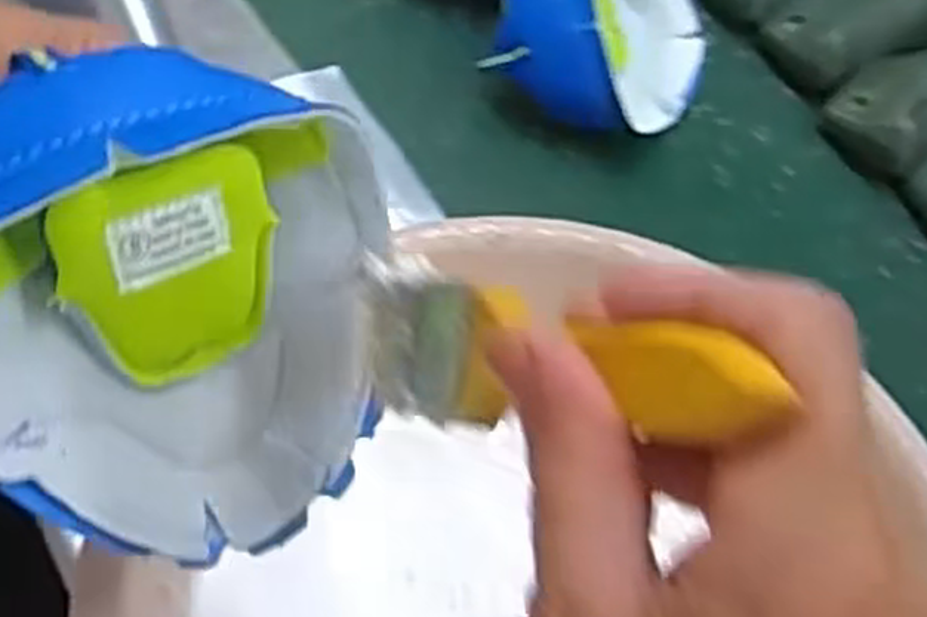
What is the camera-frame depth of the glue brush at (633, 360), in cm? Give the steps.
Edge pixels: (368, 319), (798, 412)
Actual size across the line of sight ≈ 9.8 cm
Apparent size = sqrt((798 - 368)^2 + (412 - 319)^2) = 440 px
Focal length ≈ 1150 px
Distance = focal length * actual size / apparent size = 1150 * 9.8 / 440 = 25.6 cm
